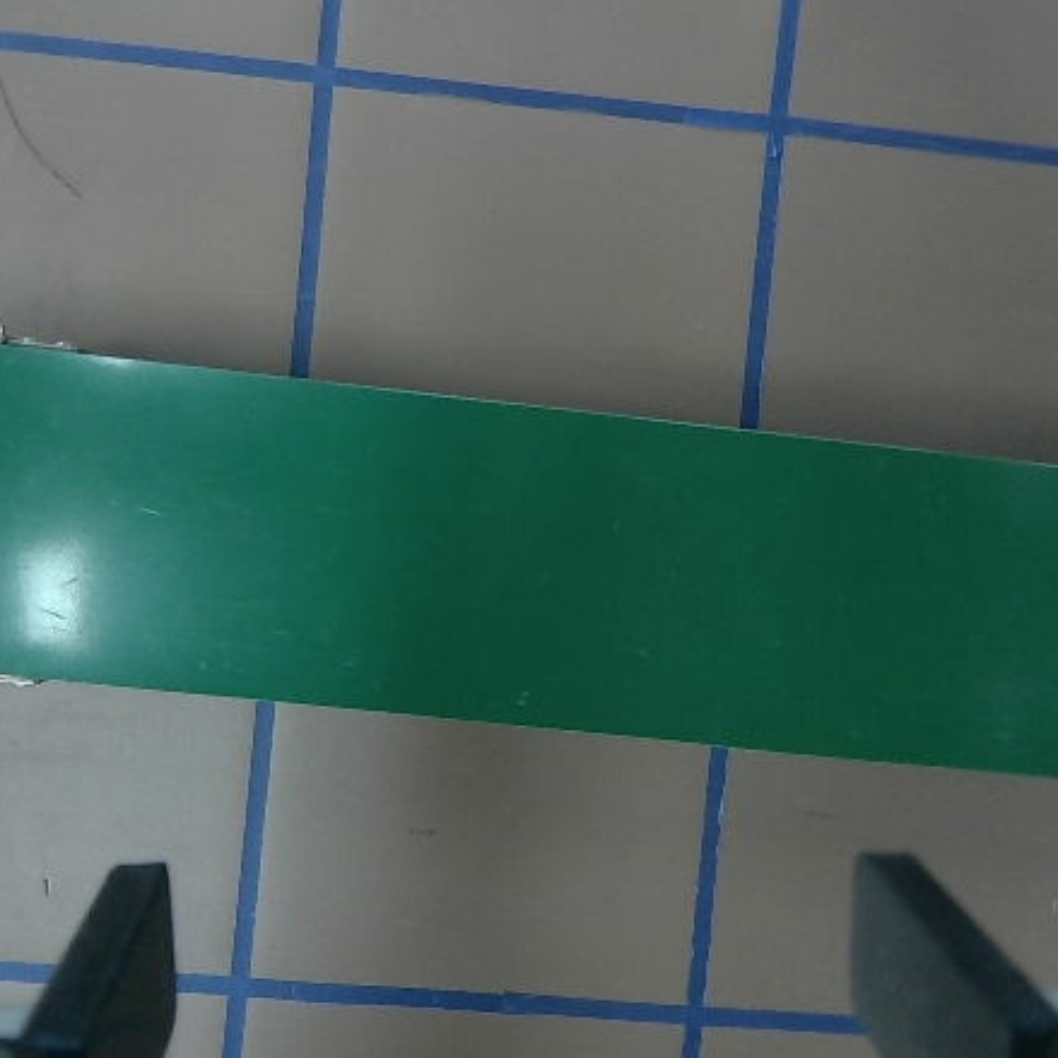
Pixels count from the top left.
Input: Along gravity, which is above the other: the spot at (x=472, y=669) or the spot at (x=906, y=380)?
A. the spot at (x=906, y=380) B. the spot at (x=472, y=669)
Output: B. the spot at (x=472, y=669)
